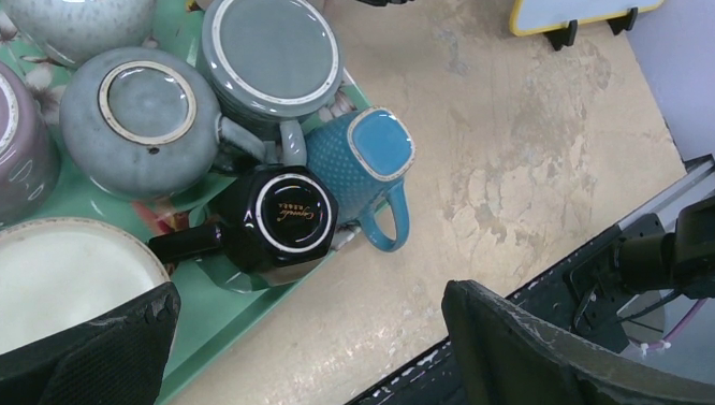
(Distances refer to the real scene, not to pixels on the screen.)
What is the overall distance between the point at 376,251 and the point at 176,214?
0.577ft

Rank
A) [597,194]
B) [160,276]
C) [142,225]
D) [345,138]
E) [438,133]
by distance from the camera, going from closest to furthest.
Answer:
[160,276] → [345,138] → [142,225] → [438,133] → [597,194]

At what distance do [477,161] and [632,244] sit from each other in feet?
0.698

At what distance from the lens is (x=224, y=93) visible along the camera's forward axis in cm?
30.4

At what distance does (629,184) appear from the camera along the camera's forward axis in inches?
24.48

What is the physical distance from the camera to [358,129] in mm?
310

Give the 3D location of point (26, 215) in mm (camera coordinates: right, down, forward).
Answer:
(-218, 8, 295)

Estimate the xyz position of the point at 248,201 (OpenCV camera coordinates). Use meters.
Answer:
(-0.062, -0.001, 0.258)

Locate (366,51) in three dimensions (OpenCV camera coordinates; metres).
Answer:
(0.009, -0.152, 0.467)

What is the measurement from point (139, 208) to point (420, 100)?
0.966 ft

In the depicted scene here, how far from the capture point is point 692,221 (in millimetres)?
471

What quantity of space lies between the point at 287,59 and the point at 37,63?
0.590 ft

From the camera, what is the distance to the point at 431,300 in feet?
1.436

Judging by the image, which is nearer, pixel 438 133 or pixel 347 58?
pixel 347 58

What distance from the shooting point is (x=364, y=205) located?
1.121 feet

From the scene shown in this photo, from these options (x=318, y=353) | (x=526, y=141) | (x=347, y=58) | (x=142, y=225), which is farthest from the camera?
(x=526, y=141)

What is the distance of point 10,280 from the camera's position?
199mm

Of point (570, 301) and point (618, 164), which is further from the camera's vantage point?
point (618, 164)

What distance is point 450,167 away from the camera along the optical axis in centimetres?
48.5

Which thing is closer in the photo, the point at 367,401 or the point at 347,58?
the point at 367,401

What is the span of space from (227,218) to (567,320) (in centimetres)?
40.7

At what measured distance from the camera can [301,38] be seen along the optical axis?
13.02 inches

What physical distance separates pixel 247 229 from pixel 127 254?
6.3 centimetres
